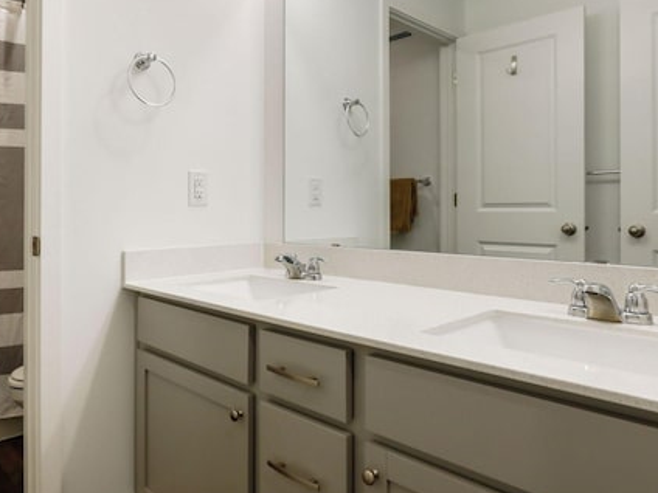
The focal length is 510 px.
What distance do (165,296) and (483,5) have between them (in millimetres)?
1169

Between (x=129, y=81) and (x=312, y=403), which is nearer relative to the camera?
(x=312, y=403)

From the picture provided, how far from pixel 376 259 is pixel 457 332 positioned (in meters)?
0.60

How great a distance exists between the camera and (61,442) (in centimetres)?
143

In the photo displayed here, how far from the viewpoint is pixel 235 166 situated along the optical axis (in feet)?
6.06

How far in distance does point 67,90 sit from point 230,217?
68 centimetres

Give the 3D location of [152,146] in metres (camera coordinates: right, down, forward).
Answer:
(-0.57, -0.32, 1.60)

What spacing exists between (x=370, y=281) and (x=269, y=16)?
109 centimetres

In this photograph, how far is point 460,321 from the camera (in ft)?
3.59

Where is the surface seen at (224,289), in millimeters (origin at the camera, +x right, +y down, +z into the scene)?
(-335, 134, 1617)

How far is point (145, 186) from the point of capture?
5.19 feet

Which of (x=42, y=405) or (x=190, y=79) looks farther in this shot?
(x=190, y=79)

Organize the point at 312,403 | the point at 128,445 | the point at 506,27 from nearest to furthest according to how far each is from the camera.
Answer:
the point at 312,403, the point at 506,27, the point at 128,445

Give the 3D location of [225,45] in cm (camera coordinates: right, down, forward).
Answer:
(-37, -72, 179)

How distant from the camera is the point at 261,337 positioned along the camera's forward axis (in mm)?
1150

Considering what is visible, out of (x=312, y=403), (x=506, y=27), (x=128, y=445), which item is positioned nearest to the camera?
(x=312, y=403)

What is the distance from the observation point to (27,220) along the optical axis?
1.37 meters

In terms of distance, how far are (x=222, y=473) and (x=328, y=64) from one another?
133 centimetres

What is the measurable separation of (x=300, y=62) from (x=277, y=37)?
0.49 ft

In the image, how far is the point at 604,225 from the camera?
1221 mm

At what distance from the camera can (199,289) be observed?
1491mm

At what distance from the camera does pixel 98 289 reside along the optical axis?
149 cm

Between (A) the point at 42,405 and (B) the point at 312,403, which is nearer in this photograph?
(B) the point at 312,403
